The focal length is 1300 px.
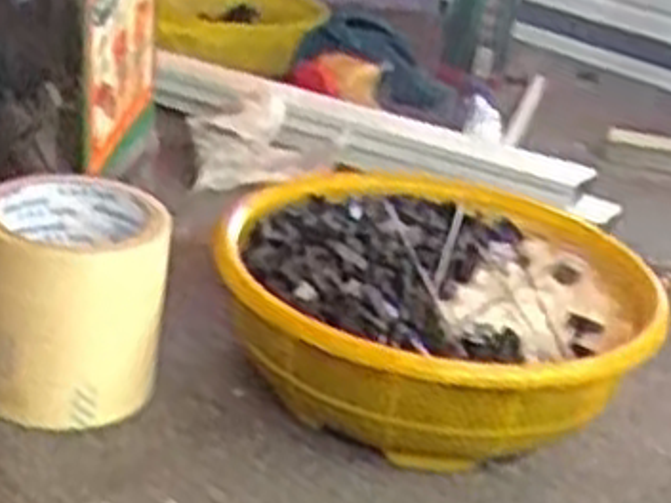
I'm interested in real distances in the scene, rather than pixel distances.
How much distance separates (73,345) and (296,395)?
110 millimetres

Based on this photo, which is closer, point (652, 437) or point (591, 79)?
point (652, 437)

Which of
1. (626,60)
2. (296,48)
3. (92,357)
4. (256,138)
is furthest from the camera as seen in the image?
(626,60)

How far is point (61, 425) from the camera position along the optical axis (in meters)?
0.62

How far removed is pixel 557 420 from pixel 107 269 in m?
0.22

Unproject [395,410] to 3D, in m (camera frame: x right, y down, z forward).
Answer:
(0.027, 0.072, 0.591)

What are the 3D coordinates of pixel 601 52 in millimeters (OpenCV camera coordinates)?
(290, -217, 1413)

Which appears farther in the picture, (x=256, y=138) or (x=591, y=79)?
(x=591, y=79)

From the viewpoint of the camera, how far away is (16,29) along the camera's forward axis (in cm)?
70.7

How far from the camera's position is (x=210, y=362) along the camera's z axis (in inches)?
27.14

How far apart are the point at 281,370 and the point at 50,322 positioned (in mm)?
110

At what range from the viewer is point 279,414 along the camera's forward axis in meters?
0.67

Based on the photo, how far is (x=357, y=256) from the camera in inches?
26.31

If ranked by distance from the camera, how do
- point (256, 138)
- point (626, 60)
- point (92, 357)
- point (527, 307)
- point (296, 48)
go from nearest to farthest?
point (92, 357), point (527, 307), point (256, 138), point (296, 48), point (626, 60)

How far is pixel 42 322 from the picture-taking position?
594mm

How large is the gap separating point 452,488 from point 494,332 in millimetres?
77

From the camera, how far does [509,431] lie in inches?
23.82

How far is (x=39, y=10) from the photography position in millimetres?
712

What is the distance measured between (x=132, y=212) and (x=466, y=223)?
198 millimetres

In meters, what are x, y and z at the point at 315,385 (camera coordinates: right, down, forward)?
(-0.009, 0.062, 0.604)

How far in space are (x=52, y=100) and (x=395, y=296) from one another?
0.760 ft

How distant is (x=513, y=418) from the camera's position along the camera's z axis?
595mm
